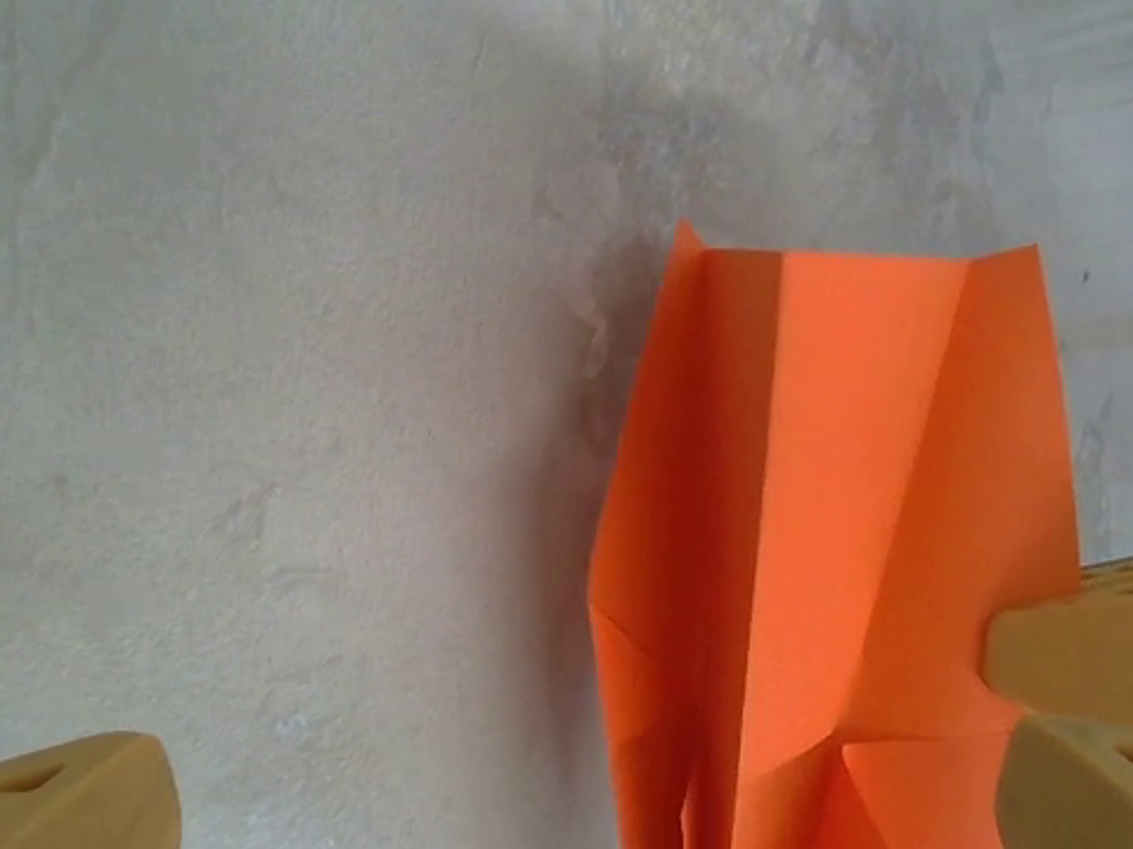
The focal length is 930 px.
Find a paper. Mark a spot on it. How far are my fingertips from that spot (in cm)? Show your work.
Where the fingertips would meet: at (577, 763), depth ≈ 9.4 cm
Paper: at (845, 478), depth ≈ 18.1 cm
Forward = object depth - fingertip depth = 18.1 - 9.4 = 8.7 cm
Right of the fingertips ≈ 5.3 cm
Down from the fingertips ≈ -2.4 cm
Distance = sqrt(forward^2 + right^2 + down^2) = sqrt(8.7^2 + 5.3^2 + (-2.4)^2) = 10.5 cm
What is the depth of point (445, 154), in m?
0.176
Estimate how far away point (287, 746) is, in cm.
15.3
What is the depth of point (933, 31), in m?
0.346
